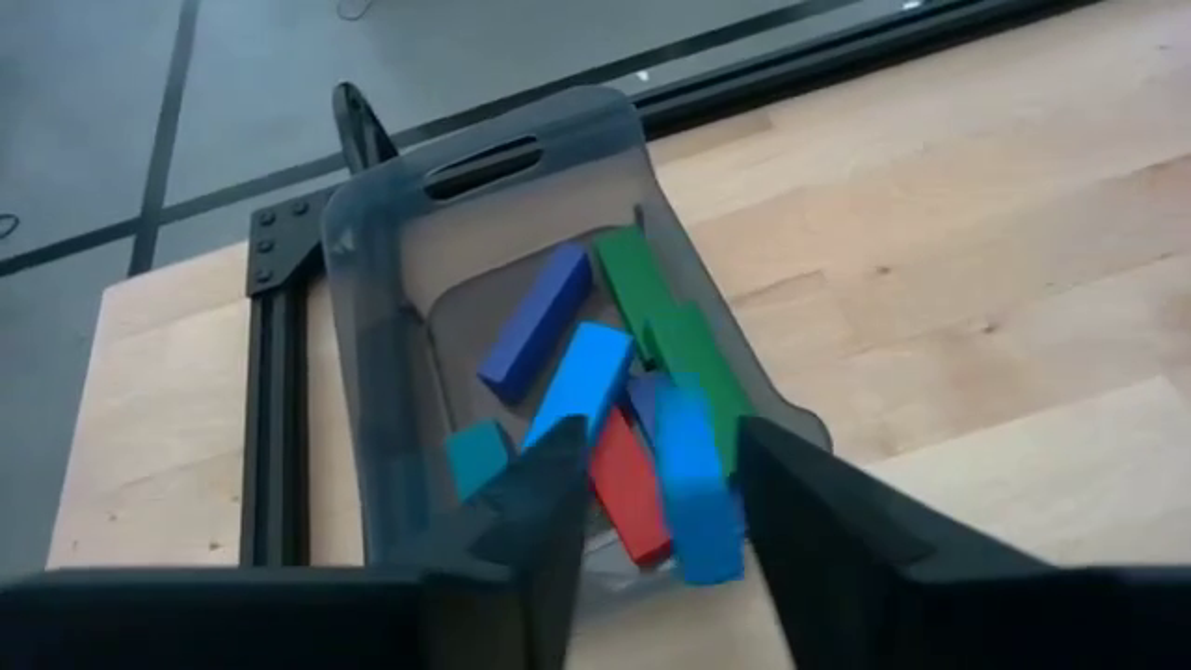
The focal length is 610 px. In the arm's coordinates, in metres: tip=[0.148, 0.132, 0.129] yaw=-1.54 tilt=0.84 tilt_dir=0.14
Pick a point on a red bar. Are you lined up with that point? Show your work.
Red bar: at (626, 488)
Where the gripper would land if lowered straight down: (673, 562)
Gap right in the image ~ -0.016 m
Gap up in the image ~ 0.024 m
Image right, in the arm's axes = (cos(yaw), sin(yaw)) = (cos(-1.54), sin(-1.54)) = (0.031, -1.000)
Image up, in the arm's axes = (-sin(yaw), cos(yaw)) = (1.000, 0.031)
Move = gap right * image right + gap up * image up = -0.016 * (0.031, -1.000) + 0.024 * (1.000, 0.031) = (0.024, 0.017) m
Target = tip + move = (0.148, 0.132) + (0.024, 0.017) = (0.172, 0.149) m
Length of the move = sqrt(0.024**2 + 0.017**2) = 0.029 m
Lined up (within 0.02 m)? 0.029 >= 0.02, so no
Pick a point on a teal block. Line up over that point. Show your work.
Teal block: at (473, 456)
Where the gripper would land if lowered straight down: (673, 562)
Gap right in the image ~ -0.082 m
Gap up in the image ~ 0.043 m
Image right, in the arm's axes = (cos(yaw), sin(yaw)) = (cos(-1.54), sin(-1.54)) = (0.031, -1.000)
Image up, in the arm's axes = (-sin(yaw), cos(yaw)) = (1.000, 0.031)
Move = gap right * image right + gap up * image up = -0.082 * (0.031, -1.000) + 0.043 * (1.000, 0.031) = (0.040, 0.083) m
Target = tip + move = (0.148, 0.132) + (0.040, 0.083) = (0.188, 0.215) m
Length of the move = sqrt(0.040**2 + 0.083**2) = 0.092 m
Lined up before the move (within 0.02 m)? 0.092 >= 0.02, so no
